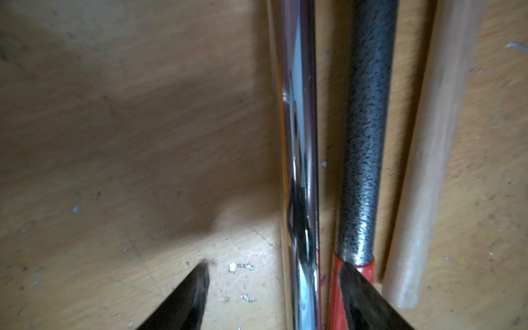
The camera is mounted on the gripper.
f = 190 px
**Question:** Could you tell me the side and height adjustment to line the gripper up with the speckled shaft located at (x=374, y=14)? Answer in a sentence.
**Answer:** Lining up the fingers on the speckled shaft located at (x=374, y=14) means moving them 4.5 cm to the right and 10.7 cm up.

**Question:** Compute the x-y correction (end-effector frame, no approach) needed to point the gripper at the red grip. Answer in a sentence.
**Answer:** Pointing the fingers straight at the red grip calls for a shift of 4.3 cm to the right and 4.8 cm down.

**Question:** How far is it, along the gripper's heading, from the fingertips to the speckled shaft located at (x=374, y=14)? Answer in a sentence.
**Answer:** Along the tool axis, the speckled shaft located at (x=374, y=14) sits beyond the tool tip by 3.7 cm.

